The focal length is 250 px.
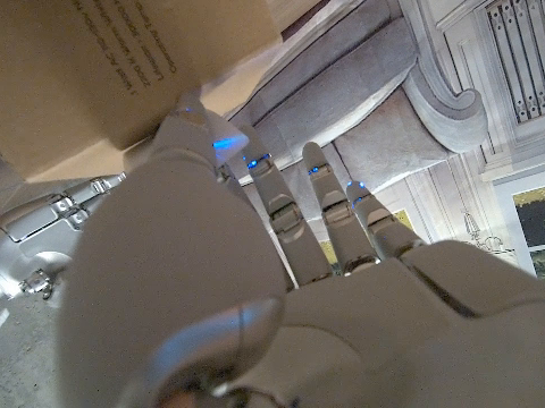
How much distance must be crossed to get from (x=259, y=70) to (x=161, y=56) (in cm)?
6.9

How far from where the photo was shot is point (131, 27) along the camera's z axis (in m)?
0.135

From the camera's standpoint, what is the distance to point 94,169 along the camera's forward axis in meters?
0.180

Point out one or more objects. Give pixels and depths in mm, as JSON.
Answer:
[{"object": "box", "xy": [95, 62], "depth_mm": 133}]

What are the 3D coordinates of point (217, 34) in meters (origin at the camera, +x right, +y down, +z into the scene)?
(-0.030, -0.087, 0.145)

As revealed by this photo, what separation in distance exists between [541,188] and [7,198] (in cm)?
96.2

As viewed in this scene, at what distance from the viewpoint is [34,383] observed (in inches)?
22.81

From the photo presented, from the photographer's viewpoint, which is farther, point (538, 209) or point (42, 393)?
point (42, 393)

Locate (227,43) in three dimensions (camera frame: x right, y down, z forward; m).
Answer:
(-0.025, -0.083, 0.147)

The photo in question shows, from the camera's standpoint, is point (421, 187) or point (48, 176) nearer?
point (48, 176)

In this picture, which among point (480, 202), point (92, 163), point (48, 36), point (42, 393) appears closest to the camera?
point (48, 36)

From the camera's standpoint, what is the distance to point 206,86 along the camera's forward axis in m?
0.150

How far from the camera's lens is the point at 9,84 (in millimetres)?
123

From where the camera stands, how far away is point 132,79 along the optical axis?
0.138 m

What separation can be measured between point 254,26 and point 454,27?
17.18 inches

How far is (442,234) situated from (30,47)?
69.5 centimetres

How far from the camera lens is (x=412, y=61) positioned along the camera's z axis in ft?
1.464

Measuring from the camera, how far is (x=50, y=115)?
130 millimetres
